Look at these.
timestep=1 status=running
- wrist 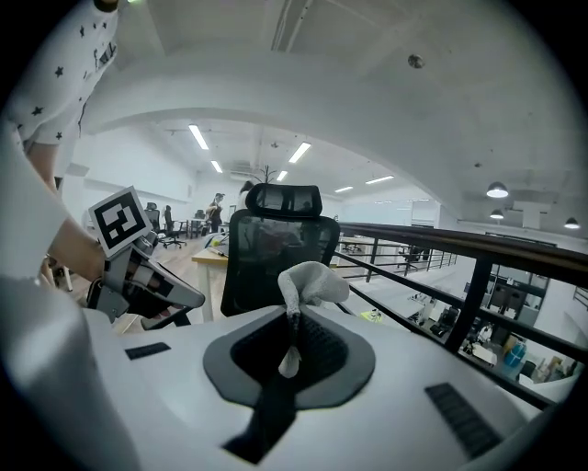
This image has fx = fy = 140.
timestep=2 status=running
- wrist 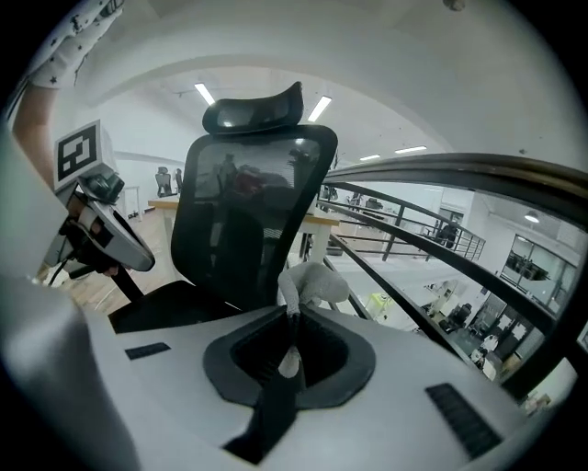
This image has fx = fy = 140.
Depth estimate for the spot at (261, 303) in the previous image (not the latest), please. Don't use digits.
twenty-two inches
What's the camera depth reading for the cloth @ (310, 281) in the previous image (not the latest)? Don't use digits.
five inches
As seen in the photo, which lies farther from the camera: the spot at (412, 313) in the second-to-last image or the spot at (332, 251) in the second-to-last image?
the spot at (412, 313) in the second-to-last image
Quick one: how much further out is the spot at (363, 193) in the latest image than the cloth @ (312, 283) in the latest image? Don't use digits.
fifty-two inches
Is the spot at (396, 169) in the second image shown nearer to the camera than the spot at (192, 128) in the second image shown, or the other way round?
the spot at (396, 169) in the second image shown
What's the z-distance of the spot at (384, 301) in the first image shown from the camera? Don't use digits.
eighty-nine inches
